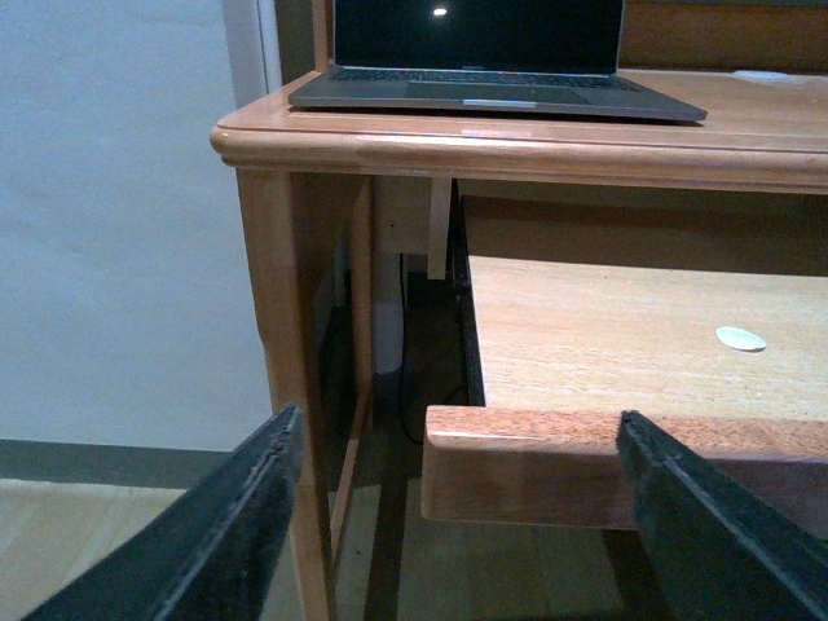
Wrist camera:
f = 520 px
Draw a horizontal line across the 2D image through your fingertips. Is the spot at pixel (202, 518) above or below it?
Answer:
below
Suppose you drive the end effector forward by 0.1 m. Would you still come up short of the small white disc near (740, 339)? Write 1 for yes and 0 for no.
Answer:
1
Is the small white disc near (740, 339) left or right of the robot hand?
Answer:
right
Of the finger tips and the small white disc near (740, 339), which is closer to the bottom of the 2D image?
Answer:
the finger tips
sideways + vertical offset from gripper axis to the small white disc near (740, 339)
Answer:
0.167 m to the right and 0.078 m down
